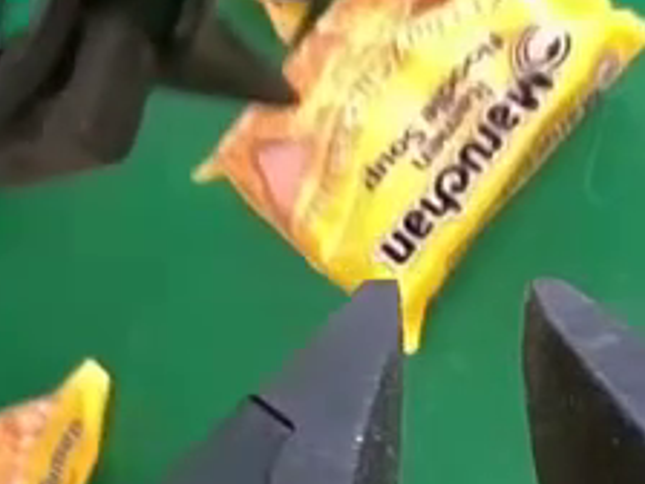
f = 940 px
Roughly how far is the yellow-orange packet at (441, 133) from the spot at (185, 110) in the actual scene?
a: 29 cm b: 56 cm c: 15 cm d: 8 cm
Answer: c: 15 cm
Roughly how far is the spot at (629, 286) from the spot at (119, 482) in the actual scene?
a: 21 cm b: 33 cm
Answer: a: 21 cm
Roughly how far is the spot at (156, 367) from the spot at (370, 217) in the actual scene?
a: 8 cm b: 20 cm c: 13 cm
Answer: c: 13 cm
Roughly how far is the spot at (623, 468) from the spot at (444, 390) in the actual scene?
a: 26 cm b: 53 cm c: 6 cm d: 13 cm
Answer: a: 26 cm
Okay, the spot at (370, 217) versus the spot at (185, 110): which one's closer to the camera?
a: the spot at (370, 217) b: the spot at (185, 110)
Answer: a: the spot at (370, 217)
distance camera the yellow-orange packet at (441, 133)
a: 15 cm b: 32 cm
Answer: b: 32 cm
